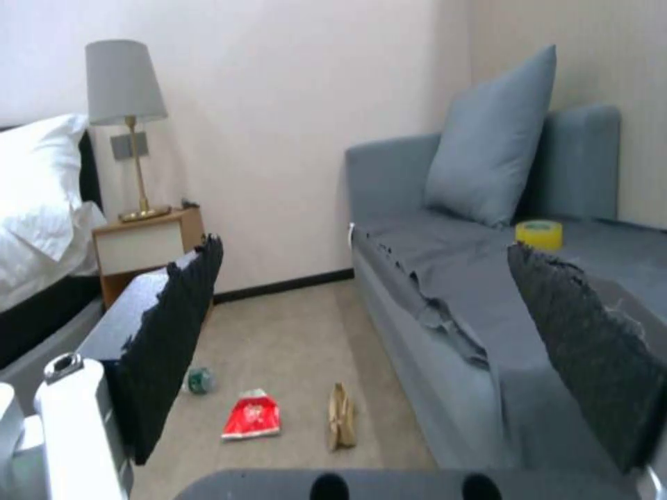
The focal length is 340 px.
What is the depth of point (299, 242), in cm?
195.8
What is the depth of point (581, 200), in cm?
110.1
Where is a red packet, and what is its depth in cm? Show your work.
Location: (256, 412)
Edge pixels: (229, 416), (279, 410)
Apparent size = sqrt((279 - 229)^2 + (416 - 410)^2) = 50 px
Real size: about 14.9 cm
Distance from the camera = focal length * real size / apparent size = 340 * 14.9 / 50 = 101.3 cm
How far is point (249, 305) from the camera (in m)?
1.859
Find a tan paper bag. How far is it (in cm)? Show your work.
Location: (341, 407)
Edge pixels: (342, 384), (342, 446)
Apparent size = 446 - 384 = 62 px
Real size: about 16.6 cm
Distance from the camera = focal length * real size / apparent size = 340 * 16.6 / 62 = 91.0 cm
